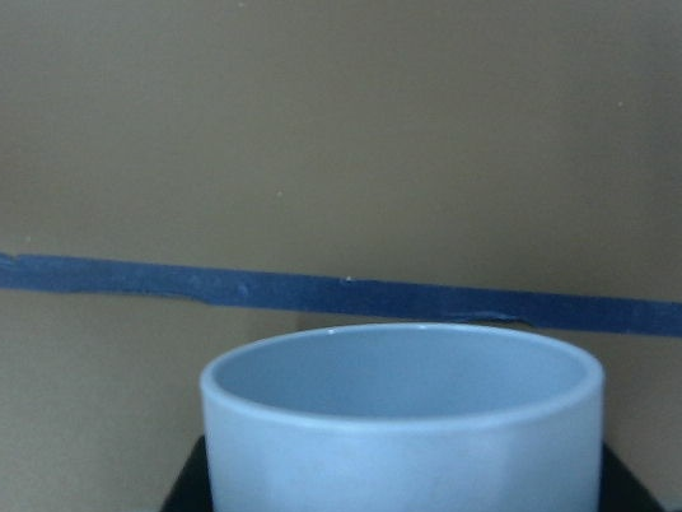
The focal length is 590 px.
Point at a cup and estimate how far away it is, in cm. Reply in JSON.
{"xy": [378, 431], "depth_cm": 9.0}
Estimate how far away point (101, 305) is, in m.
0.156
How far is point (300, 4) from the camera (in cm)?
16.6
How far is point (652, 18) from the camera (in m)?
0.172
